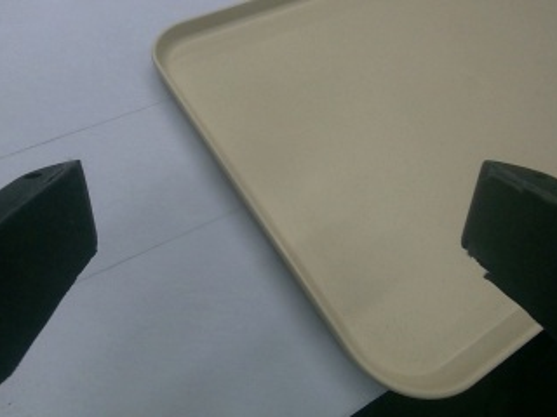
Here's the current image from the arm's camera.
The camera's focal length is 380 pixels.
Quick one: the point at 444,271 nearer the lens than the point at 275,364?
no
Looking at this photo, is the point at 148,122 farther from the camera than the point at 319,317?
yes
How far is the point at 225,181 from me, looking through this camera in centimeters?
It's roughly 20.8 centimeters from the lens.
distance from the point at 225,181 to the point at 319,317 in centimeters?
Best guess: 8.7 centimeters.
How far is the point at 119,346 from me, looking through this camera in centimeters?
16.1 centimeters.
